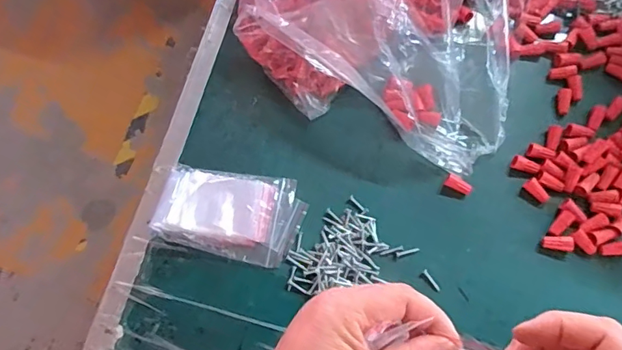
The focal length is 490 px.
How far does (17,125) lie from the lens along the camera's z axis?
4.283 feet

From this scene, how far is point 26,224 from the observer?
3.962 ft

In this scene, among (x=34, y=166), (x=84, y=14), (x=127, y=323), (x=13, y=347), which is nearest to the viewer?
(x=127, y=323)

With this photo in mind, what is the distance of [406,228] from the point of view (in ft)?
1.362

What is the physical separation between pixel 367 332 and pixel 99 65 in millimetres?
1320

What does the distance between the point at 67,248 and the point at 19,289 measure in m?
0.140

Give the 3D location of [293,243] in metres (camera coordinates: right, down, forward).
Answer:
(-0.015, 0.058, 0.411)

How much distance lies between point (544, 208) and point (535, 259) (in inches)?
1.78

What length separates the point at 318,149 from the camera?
440 millimetres

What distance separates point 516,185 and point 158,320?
1.063 ft

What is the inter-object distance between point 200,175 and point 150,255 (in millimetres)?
80

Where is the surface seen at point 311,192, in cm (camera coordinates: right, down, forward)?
(0.0, 1.5, 42.6)

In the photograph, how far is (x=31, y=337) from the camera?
114.2 centimetres

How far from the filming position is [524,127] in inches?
17.37

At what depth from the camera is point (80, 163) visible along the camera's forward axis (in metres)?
1.256

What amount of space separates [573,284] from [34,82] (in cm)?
143.5

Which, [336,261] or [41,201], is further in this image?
[41,201]

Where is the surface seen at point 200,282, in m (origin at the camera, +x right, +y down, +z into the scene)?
(-0.091, 0.089, 0.404)

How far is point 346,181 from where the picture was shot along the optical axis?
0.431 metres

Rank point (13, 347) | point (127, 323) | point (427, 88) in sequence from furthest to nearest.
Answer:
point (13, 347)
point (427, 88)
point (127, 323)

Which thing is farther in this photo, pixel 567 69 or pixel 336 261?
pixel 567 69

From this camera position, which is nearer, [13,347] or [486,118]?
[486,118]

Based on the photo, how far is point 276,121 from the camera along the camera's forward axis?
450mm
